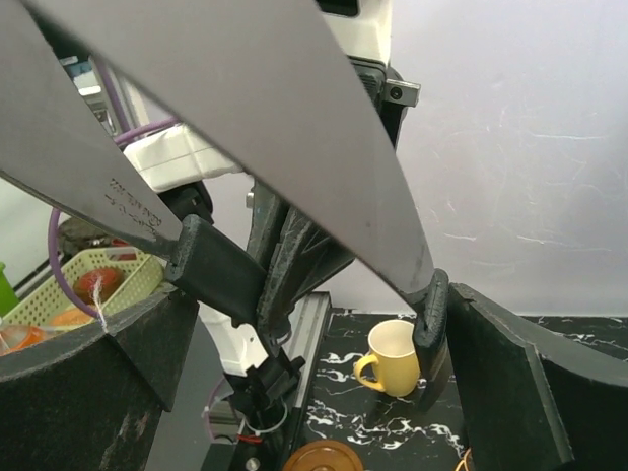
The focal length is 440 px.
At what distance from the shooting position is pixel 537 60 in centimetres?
61.6

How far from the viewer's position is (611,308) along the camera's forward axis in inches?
31.76

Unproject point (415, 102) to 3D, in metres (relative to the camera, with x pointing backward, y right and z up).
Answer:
(-0.205, 0.048, 0.063)

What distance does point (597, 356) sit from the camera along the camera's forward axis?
79mm

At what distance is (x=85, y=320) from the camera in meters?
0.937

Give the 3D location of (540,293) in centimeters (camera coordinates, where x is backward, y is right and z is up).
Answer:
(-82.2, 43.8, -11.3)

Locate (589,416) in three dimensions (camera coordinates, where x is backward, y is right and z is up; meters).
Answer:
(-0.065, 0.043, -0.028)

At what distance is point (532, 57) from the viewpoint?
2.021ft

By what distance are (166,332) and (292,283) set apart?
8.1 cm

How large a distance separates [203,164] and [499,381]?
0.360 m

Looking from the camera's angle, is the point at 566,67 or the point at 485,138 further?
the point at 485,138

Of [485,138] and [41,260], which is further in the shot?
[41,260]

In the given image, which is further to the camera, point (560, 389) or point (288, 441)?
point (288, 441)

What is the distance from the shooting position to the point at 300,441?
2.135 feet

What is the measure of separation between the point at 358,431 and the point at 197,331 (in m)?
0.405

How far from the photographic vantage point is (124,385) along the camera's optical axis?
10.3 cm

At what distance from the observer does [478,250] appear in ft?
2.623

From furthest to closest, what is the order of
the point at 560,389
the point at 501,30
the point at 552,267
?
the point at 552,267, the point at 501,30, the point at 560,389

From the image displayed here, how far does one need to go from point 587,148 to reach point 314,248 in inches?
25.37

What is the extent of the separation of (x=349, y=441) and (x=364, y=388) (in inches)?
3.79

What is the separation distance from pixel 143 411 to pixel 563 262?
0.833 meters

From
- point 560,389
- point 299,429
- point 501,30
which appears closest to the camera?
point 560,389

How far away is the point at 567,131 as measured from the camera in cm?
65.8
